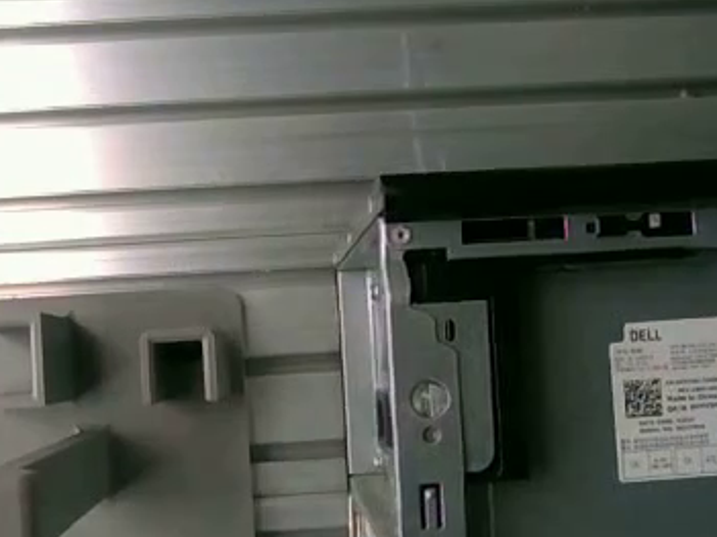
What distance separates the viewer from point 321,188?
0.377 meters

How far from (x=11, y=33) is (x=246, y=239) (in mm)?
145

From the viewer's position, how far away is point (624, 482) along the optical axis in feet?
0.715

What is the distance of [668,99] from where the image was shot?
15.58 inches

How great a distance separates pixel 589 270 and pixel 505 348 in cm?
3.4

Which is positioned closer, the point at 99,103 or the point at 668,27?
the point at 99,103

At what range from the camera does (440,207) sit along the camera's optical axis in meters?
0.208

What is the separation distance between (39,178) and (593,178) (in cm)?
25.7

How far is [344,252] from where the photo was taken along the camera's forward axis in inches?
13.51

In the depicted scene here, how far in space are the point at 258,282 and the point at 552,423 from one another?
0.185 m

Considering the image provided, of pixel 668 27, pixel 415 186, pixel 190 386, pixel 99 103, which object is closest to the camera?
pixel 415 186

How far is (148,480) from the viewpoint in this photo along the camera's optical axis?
351 mm

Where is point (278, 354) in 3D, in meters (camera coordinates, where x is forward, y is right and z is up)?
(0.368, -0.037, -0.039)

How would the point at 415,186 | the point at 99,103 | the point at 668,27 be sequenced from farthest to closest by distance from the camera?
the point at 668,27 → the point at 99,103 → the point at 415,186

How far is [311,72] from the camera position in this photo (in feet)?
1.250

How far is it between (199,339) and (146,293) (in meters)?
0.051

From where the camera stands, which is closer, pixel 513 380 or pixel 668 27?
pixel 513 380

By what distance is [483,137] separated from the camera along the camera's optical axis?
15.19 inches

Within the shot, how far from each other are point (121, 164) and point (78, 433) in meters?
0.124

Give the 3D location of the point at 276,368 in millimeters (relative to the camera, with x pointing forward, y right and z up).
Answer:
(368, -38, -46)

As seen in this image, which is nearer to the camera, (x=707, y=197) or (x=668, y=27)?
(x=707, y=197)

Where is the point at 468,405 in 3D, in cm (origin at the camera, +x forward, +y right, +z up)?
(20.4, 2.7, -3.4)

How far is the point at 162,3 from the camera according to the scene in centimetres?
37.8
